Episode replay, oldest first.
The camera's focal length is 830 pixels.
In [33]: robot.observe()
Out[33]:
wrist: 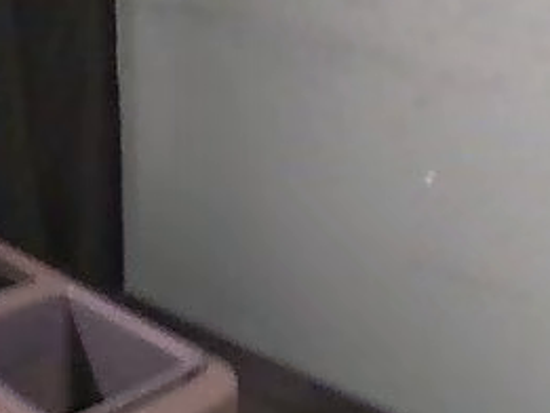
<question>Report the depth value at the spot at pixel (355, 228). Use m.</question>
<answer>0.855</answer>
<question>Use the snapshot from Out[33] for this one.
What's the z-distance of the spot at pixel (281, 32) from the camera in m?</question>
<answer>0.842</answer>
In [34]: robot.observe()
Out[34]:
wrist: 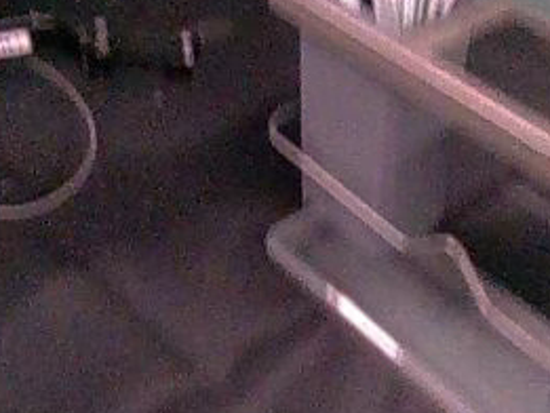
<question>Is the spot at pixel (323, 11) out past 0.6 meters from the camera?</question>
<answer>nope</answer>
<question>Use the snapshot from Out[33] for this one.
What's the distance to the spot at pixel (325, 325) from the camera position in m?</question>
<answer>0.916</answer>
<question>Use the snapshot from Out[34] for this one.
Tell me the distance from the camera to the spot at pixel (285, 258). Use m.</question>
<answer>0.414</answer>
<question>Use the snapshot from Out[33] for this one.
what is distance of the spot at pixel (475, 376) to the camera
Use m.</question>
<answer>0.818</answer>
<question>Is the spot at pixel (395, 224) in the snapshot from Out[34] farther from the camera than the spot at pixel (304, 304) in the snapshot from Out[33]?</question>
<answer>nope</answer>
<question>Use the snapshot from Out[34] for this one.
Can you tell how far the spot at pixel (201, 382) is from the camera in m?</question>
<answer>0.376</answer>
